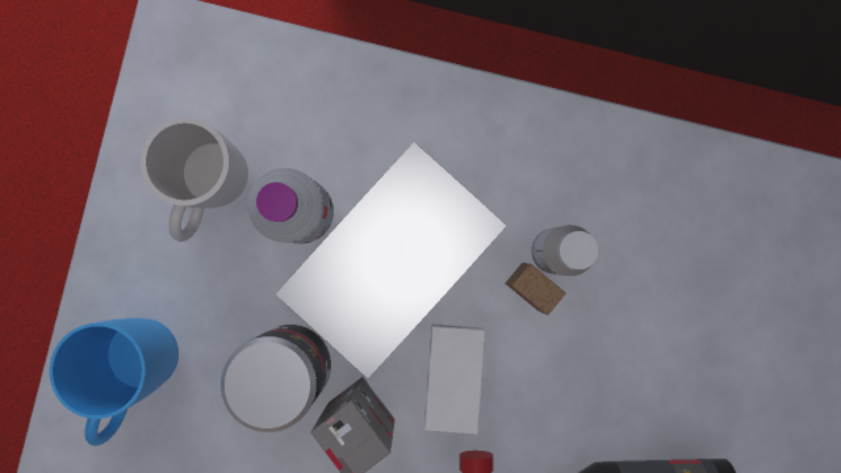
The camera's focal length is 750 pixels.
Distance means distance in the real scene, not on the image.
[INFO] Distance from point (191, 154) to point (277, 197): 164 millimeters
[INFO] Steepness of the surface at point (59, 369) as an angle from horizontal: 89°
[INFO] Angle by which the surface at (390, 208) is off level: 0°
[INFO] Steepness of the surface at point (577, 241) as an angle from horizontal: 1°
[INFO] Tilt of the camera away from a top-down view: 1°
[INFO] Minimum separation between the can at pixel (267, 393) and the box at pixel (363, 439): 11 millimeters
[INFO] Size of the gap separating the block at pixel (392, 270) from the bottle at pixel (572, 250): 31 millimeters
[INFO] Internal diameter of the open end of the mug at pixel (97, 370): 70 millimeters
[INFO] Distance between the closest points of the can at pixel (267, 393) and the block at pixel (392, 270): 5 millimeters
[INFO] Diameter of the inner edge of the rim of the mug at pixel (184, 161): 62 millimeters
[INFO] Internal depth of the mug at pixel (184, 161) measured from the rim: 85 millimeters
